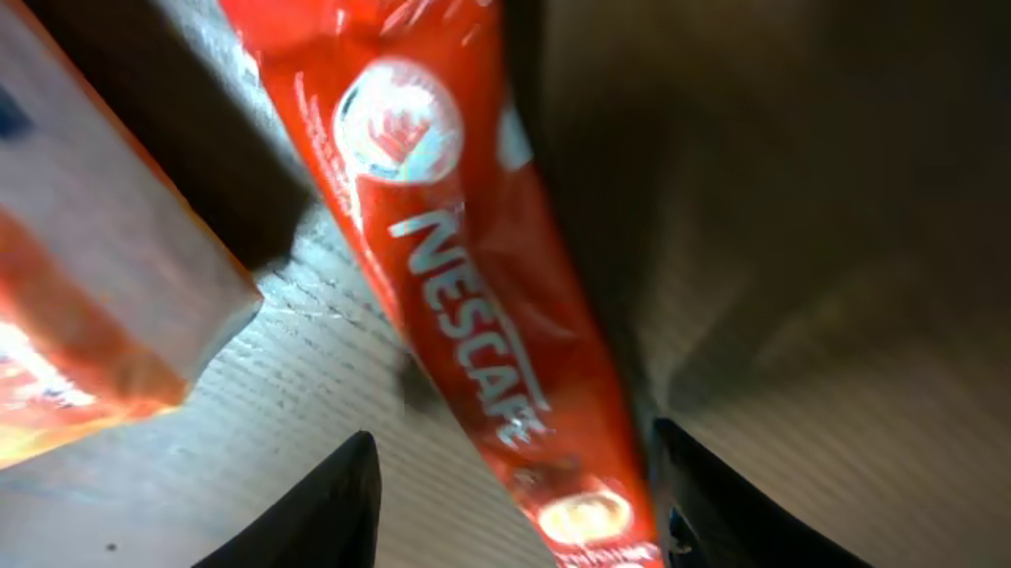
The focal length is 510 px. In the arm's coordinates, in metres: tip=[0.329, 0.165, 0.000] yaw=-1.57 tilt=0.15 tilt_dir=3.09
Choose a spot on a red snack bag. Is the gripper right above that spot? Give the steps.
Red snack bag: pixel (381, 70)
Spot straight below the gripper: (499, 469)
Offset right in the image ≈ -0.014 m
Offset up in the image ≈ 0.069 m
Image right, in the arm's axes = (cos(yaw), sin(yaw)) = (cos(-1.57), sin(-1.57)) = (0.001, -1.000)
Image up, in the arm's axes = (-sin(yaw), cos(yaw)) = (1.000, 0.001)
Move = offset right · image right + offset up · image up = -0.014 · (0.001, -1.000) + 0.069 · (1.000, 0.001) = (0.069, 0.014) m
New position = tip + move = (0.329, 0.165) + (0.069, 0.014) = (0.398, 0.179) m
Length of the move = √(0.069² + 0.014²) = 0.070 m
Lined up (within 0.02 m)? 0.070 ≥ 0.02, so no
